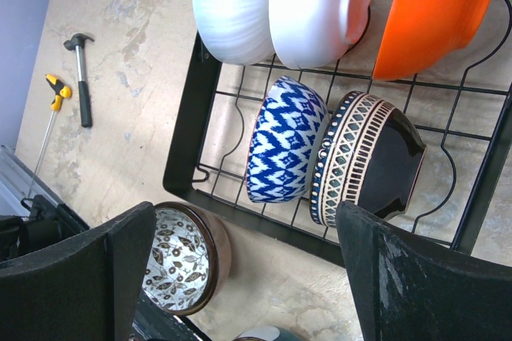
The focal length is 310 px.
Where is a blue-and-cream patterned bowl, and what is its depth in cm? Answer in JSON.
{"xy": [290, 127], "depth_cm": 22.7}
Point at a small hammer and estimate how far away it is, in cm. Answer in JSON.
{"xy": [74, 44], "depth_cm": 53.6}
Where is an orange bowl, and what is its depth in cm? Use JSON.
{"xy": [432, 26], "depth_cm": 19.4}
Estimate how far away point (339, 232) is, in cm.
14.6
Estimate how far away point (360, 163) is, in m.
0.20
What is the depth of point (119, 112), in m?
0.50
